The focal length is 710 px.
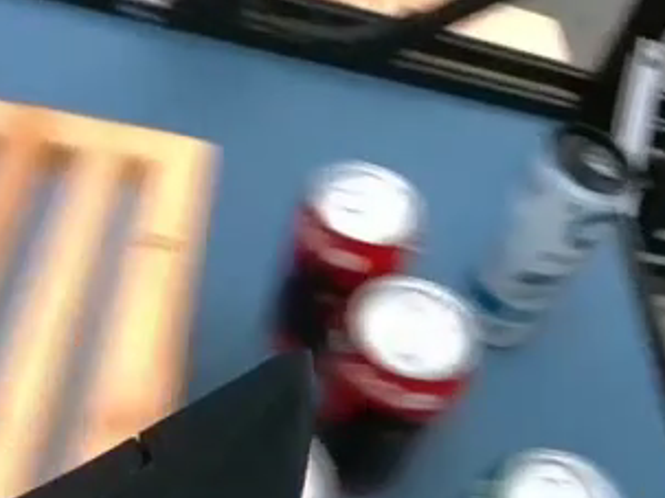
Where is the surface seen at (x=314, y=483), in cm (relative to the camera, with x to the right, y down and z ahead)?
(-0.6, 9.3, 28.6)

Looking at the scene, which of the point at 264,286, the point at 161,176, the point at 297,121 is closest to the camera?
the point at 161,176

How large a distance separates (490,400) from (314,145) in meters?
0.242

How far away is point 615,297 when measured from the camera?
537 mm

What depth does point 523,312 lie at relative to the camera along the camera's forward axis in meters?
0.440

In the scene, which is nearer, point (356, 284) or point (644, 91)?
point (356, 284)

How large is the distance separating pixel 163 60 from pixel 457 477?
0.390m

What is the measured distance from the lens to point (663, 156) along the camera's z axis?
2.317ft

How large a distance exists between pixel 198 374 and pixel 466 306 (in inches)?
6.89

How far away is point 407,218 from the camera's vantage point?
1.216 feet

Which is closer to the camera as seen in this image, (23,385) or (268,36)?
(23,385)

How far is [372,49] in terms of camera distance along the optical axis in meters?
0.625

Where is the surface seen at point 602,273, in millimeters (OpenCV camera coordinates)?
(219, 20, 550)

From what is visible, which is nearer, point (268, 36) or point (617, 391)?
point (617, 391)

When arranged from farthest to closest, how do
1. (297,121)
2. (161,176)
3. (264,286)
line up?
1. (297,121)
2. (264,286)
3. (161,176)

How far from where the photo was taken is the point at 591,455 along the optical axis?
1.439 ft

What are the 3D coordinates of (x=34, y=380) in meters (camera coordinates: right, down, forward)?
(-0.088, 0.040, 0.229)

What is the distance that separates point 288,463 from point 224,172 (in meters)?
0.446

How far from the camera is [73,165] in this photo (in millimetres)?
288

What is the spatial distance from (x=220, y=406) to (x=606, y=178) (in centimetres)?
33.6

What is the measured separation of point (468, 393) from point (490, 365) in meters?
0.030

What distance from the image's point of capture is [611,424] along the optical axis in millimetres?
457

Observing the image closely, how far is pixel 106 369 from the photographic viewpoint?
8.89 inches
